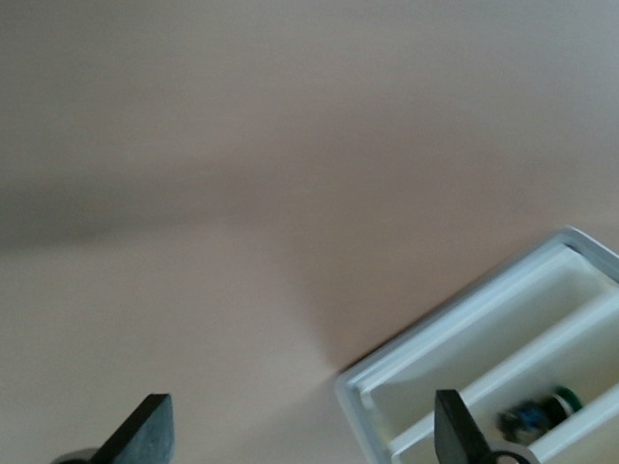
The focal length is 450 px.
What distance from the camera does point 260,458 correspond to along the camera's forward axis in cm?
49.3

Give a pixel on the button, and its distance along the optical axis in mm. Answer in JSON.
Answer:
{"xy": [538, 411], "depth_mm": 423}

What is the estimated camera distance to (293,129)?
0.284 metres

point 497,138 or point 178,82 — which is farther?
point 497,138

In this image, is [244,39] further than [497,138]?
No

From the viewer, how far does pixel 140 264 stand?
1.005 feet

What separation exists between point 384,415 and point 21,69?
0.382m

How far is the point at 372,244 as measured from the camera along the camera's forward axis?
362 millimetres

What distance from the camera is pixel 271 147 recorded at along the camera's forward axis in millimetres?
287

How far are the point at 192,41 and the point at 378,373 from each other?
333mm

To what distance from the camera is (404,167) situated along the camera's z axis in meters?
0.328

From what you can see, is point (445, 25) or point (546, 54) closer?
point (445, 25)

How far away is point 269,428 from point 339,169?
0.991 ft

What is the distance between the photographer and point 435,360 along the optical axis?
43.1 centimetres

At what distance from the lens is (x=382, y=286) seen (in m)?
0.396

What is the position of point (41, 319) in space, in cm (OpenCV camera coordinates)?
(-17.9, 5.9, 30.7)

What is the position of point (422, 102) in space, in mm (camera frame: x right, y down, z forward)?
(77, -89, 301)

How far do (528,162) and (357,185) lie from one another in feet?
0.518
